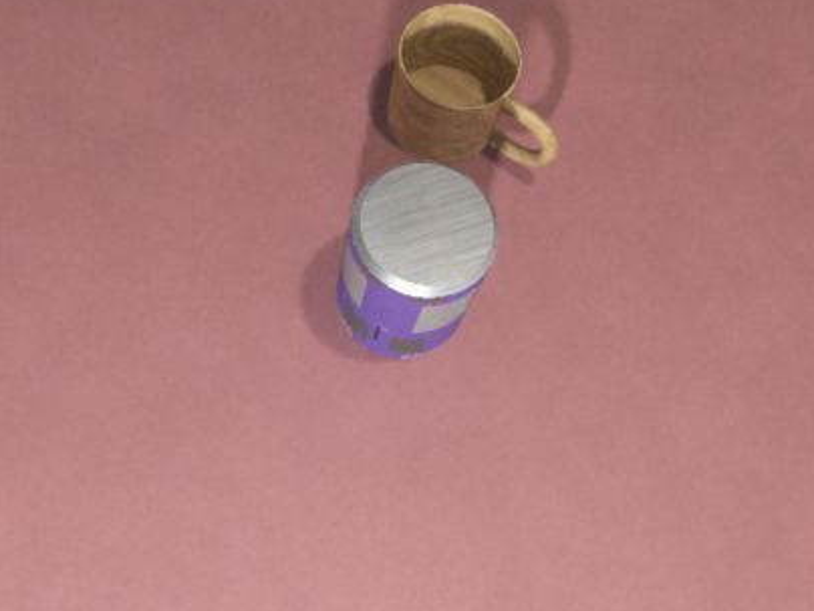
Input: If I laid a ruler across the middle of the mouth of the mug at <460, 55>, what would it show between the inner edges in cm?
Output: 6.8 cm.
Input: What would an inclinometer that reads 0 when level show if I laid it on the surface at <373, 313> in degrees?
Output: 90 degrees.
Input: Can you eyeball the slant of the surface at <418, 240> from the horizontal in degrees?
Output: 0 degrees.
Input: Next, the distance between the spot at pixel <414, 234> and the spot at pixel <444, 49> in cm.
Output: 18.8 cm.
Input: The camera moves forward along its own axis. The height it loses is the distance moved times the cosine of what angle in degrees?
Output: 21 degrees.
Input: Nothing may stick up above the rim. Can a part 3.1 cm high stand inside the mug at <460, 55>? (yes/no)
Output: Yes.
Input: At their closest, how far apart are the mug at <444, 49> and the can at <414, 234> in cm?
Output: 5.5 cm.
